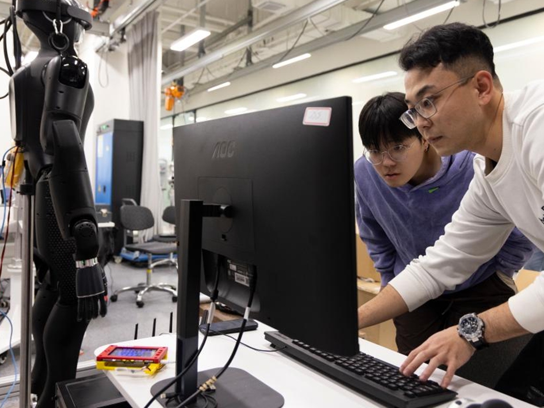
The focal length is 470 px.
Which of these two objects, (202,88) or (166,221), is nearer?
(166,221)

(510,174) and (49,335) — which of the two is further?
(49,335)

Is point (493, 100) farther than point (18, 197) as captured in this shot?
No

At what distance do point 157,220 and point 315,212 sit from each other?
17.1ft

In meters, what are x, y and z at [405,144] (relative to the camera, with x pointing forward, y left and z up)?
(1.36, -0.39, 0.17)

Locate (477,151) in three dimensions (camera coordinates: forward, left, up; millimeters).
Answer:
(1067, -478, 122)

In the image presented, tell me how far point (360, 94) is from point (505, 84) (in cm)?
207

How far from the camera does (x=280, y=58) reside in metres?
6.93

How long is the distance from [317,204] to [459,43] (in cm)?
61

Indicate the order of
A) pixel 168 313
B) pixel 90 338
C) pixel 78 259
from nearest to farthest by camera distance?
pixel 78 259 < pixel 90 338 < pixel 168 313

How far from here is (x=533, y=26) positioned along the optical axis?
4.30m

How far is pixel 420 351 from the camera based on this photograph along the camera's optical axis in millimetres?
911

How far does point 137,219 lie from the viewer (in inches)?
179

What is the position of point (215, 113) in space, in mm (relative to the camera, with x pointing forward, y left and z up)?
(10010, 1196, 1936)

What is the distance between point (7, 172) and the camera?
1642 millimetres

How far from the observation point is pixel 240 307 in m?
0.87

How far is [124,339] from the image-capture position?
3082 millimetres

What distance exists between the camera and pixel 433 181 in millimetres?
1419

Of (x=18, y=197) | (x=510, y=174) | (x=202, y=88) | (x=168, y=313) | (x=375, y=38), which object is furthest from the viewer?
(x=202, y=88)

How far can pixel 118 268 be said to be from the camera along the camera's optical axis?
18.4 ft

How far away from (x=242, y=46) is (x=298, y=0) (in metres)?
0.98

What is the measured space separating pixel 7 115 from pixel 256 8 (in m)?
3.38

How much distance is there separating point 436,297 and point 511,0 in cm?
427
